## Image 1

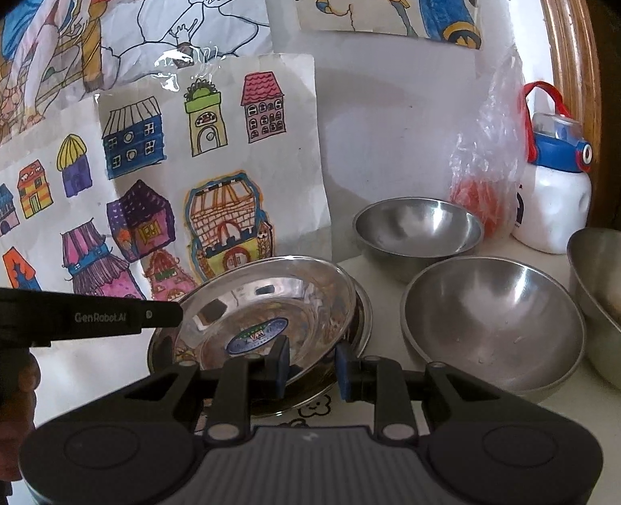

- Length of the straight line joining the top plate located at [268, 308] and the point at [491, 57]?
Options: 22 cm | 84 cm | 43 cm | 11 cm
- 43 cm
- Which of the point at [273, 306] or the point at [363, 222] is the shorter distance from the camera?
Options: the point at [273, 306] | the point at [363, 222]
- the point at [273, 306]
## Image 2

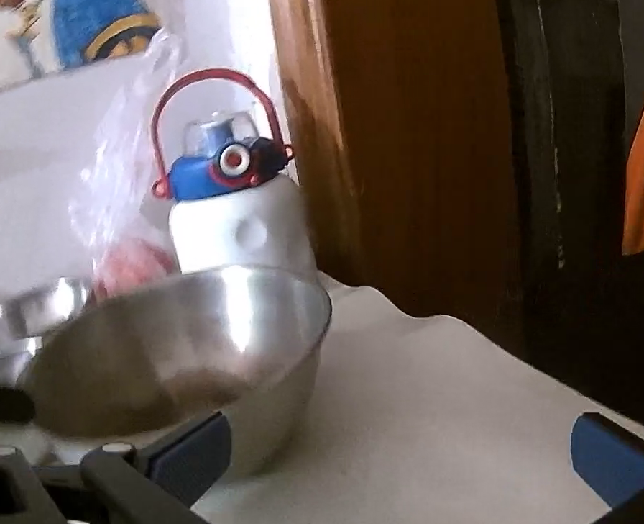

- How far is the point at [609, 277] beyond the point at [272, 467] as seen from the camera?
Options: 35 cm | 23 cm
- 35 cm
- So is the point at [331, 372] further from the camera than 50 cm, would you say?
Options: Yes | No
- No
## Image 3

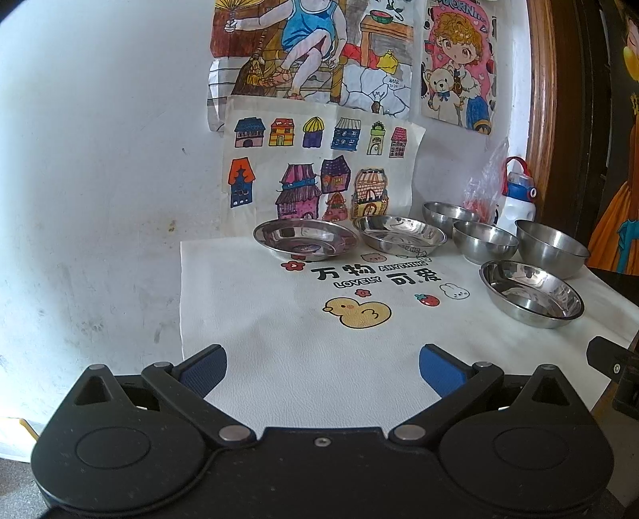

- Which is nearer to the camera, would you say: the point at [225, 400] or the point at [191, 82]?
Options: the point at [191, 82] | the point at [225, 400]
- the point at [225, 400]
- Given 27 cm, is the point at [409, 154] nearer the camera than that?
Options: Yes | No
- No
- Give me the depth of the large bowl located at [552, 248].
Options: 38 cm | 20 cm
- 38 cm
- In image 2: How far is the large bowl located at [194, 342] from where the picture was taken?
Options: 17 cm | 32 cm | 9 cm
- 32 cm
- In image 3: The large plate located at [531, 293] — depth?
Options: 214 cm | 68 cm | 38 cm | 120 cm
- 38 cm
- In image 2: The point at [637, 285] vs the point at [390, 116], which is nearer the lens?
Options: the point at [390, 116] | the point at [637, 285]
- the point at [390, 116]
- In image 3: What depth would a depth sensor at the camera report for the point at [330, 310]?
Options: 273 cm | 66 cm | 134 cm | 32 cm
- 32 cm
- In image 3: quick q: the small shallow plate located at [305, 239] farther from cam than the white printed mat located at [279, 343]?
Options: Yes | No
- Yes
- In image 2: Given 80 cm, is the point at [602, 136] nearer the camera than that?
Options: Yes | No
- Yes
